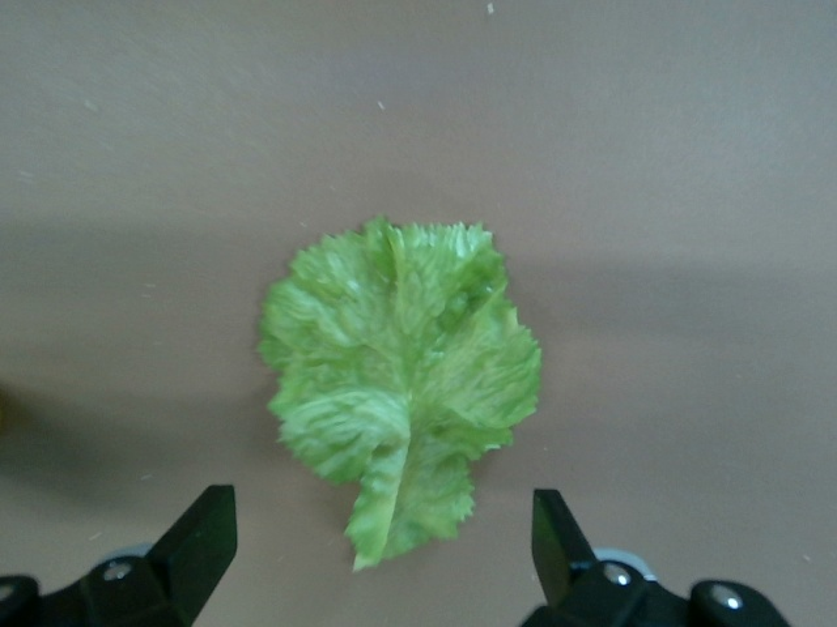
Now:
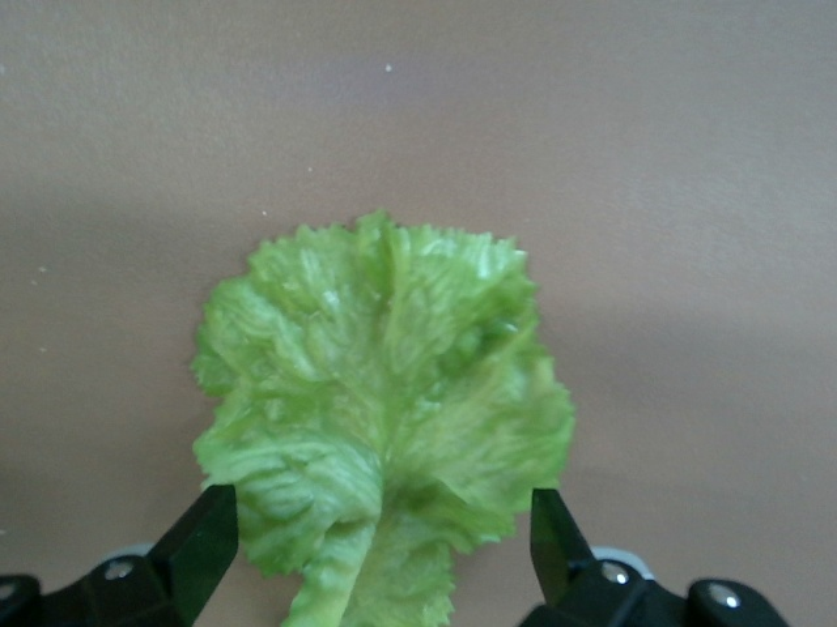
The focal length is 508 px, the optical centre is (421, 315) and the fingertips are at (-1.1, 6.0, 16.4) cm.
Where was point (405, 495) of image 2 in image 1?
[427, 423]
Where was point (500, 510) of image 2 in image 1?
[497, 425]
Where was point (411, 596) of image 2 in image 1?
[441, 497]
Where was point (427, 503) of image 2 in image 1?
[443, 427]
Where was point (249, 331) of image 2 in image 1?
[298, 316]
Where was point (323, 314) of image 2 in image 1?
[349, 297]
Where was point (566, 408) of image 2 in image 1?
[532, 342]
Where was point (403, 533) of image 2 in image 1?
[429, 451]
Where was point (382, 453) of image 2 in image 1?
[405, 394]
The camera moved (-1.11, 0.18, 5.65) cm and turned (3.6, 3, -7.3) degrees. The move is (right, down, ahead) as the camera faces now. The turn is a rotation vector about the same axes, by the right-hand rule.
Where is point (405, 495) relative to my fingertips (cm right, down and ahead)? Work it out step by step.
In image 1: (427, 423)
Lens distortion: small
Corrected for the turn = (427, 423) rotated by (-3.6, -3, 7.3) degrees = (384, 455)
Shift in y = 455 - 495 = -40 px
Pixels from centre = 455 - 315 = 140 px
Depth = (focal length × move down - pixels from centre × move ahead) / shift = (508 × 0.18 - 140 × 5.65) / (-40) = (91.44 - 791) / (-40) = -699.56 / (-40) = 17.5 cm
Right of the camera = (x - centre x) × depth / focal length = (405 - 421) × 17.5 / 508 = -0.6 cm
Down from the camera = (y - centre y) × depth / focal length = (495 - 315) × 17.5 / 508 = 6.2 cm
Offset = (right, down, depth) - fingertips = (-0.6, 6.2, 17.5) - (-1.1, 6.0, 16.4) = (0.5, 0.2, 1.1) cm
Between the fingers? maybe
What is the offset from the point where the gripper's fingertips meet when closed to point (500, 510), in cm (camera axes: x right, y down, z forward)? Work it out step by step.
In image 1: (497, 425)
Lens distortion: small
Corrected for the turn = (497, 425) rotated by (-3.6, -3, 7.3) degrees = (454, 465)
Shift in x = 454 - 500 = -46 px
Pixels from centre = 454 - 421 = 33 px
Depth = (focal length × move right - pixels from centre × move ahead) / shift = (508 × (-1.11) - 33 × 5.65) / (-46) = (-563.88 - 186.45) / (-46) = -750.33 / (-46) = 16.3 cm
Right of the camera = (x - centre x) × depth / focal length = (500 - 421) × 16.3 / 508 = 2.5 cm
Down from the camera = (y - centre y) × depth / focal length = (510 - 315) × 16.3 / 508 = 6.3 cm
Offset = (right, down, depth) - fingertips = (2.5, 6.3, 16.3) - (-1.1, 6.0, 16.4) = (3.6, 0.3, -0.1) cm
Between the fingers? maybe
